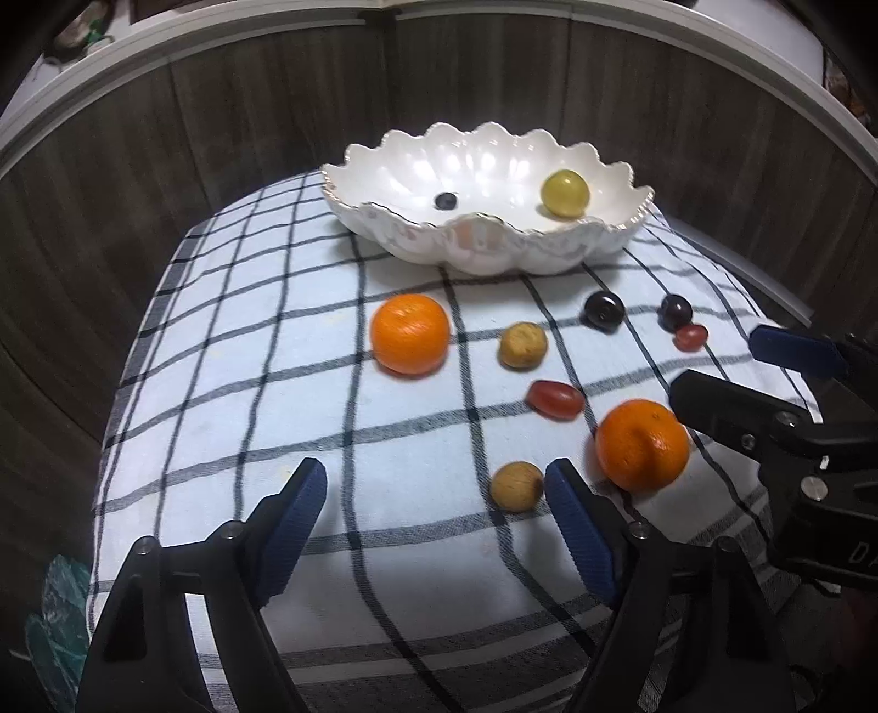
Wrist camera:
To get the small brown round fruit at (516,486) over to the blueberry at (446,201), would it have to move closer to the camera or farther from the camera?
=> Farther
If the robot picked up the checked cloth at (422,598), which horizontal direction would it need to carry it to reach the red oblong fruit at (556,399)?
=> Right
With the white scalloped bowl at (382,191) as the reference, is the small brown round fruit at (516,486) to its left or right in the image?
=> Right
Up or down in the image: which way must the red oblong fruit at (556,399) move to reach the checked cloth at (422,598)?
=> Down
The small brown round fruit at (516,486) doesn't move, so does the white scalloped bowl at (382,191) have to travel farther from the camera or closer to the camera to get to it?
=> Closer
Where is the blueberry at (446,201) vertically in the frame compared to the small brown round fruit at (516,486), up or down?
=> Up
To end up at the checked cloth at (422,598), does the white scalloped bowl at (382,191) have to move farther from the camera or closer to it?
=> Closer
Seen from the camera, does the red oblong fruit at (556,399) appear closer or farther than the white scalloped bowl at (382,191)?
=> Closer
